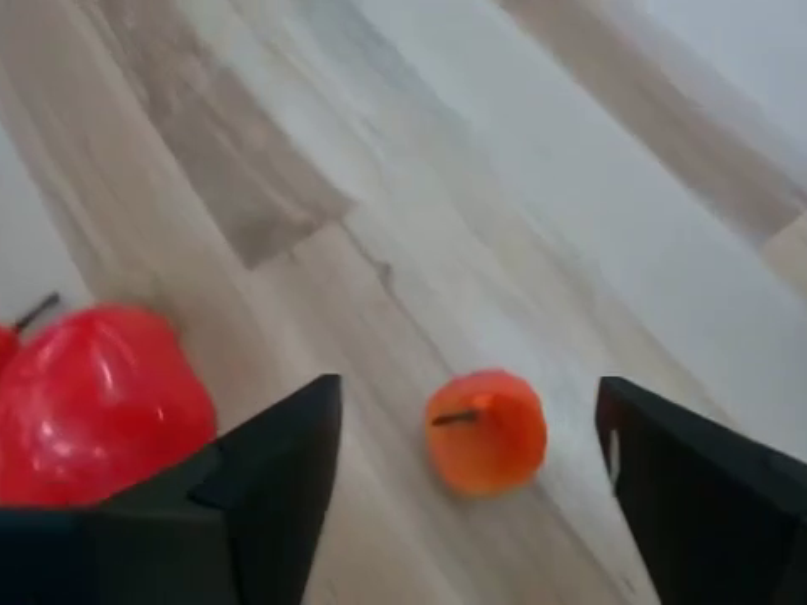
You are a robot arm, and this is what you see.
Input: Is the gripper going to be short of the red fruit at 93,404 even after moving 0.042 m in the direction it points?
A. No
B. Yes
Output: A.
Input: How far away from the viewer does the small orange fruit at 488,432 sit?
A. 0.27 m
B. 0.13 m
C. 0.19 m
Output: B.
Input: How far left/right must the TCP travel to sit in line with the red fruit at 93,404?
A. left by 0.09 m
B. right by 0.09 m
Output: A.
